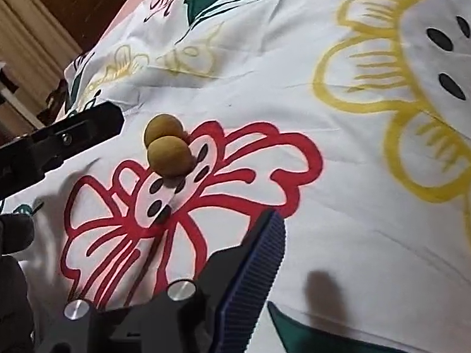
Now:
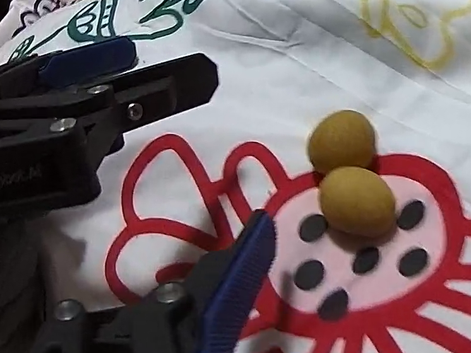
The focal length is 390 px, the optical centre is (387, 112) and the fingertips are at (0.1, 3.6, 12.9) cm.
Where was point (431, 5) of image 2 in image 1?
[198, 40]
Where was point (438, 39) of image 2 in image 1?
[207, 56]
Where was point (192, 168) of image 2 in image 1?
[97, 188]
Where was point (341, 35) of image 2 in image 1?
[161, 85]
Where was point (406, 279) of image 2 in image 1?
[197, 183]
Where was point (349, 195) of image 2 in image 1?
[158, 151]
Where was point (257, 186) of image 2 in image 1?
[129, 181]
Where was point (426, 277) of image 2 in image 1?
[206, 176]
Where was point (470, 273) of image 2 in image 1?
[226, 162]
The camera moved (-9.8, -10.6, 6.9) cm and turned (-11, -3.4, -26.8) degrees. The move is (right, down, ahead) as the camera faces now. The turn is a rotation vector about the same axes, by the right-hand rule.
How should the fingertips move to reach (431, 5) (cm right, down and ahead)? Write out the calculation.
In image 1: (198, 40)
Lens distortion: too large to triangulate
Depth ≈ 18.6 cm
Right of the camera ≈ 2.1 cm
Down from the camera ≈ -5.3 cm
Offset = (right, down, depth) - fingertips = (2.1, -5.3, 18.6) - (0.1, 3.6, 12.9) = (2.0, -8.9, 5.7) cm
Would the fingertips close on that exact spot? no
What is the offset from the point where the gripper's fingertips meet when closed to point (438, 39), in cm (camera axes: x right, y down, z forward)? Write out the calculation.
In image 1: (207, 56)
Lens distortion: too large to triangulate
Depth ≈ 18.5 cm
Right of the camera = (x - centre x) × depth / focal length = (438 - 387) × 18.5 / 390 = 2.4 cm
Down from the camera = (y - centre y) × depth / focal length = (39 - 112) × 18.5 / 390 = -3.5 cm
Offset = (right, down, depth) - fingertips = (2.4, -3.5, 18.5) - (0.1, 3.6, 12.9) = (2.3, -7.1, 5.6) cm
Would the fingertips close on that exact spot? no
